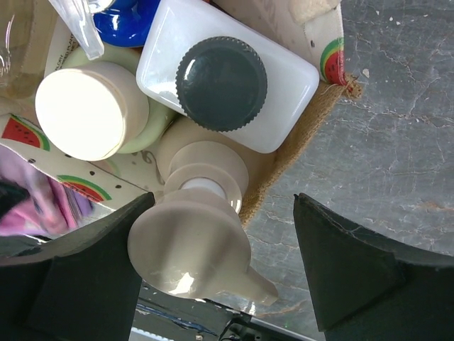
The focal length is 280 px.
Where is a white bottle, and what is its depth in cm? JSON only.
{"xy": [207, 67], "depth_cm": 10.0}
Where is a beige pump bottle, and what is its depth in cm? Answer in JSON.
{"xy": [189, 246], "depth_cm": 9.8}
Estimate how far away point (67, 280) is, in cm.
6.7
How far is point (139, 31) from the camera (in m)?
0.134
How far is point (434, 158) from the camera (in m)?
0.294
